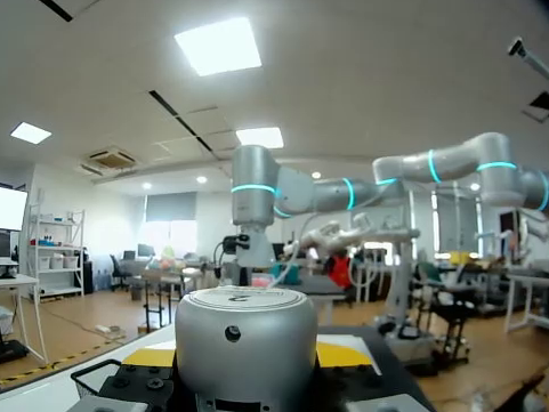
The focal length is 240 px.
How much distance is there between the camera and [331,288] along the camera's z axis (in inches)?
66.87

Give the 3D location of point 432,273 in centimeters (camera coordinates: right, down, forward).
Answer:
(157.7, 59.3, 195.8)

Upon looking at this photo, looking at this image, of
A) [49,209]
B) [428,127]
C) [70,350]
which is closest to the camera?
[70,350]

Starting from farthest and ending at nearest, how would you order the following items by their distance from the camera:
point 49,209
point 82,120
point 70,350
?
1. point 49,209
2. point 82,120
3. point 70,350

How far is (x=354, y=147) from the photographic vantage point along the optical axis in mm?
3622

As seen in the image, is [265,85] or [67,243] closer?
[265,85]

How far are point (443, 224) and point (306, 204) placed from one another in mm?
5203

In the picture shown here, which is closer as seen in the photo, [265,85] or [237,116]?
[265,85]

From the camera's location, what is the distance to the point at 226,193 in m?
5.34

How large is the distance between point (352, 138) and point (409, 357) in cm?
287.6

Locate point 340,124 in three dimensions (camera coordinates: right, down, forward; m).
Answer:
(0.879, -1.083, 2.996)

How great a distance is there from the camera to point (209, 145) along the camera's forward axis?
3588mm

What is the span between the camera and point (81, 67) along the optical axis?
143.2 cm

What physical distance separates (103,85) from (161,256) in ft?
6.32

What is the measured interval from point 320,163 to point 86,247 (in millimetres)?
5061

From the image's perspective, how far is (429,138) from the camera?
296.7cm

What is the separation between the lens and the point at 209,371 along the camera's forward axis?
60 millimetres

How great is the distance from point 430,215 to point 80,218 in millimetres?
7805

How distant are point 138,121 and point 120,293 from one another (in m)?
3.68

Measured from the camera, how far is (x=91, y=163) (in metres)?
3.59

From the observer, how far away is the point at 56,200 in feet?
10.99

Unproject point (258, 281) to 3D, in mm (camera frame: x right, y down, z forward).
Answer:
(-102, 494, 1535)

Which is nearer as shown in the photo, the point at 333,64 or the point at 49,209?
the point at 333,64
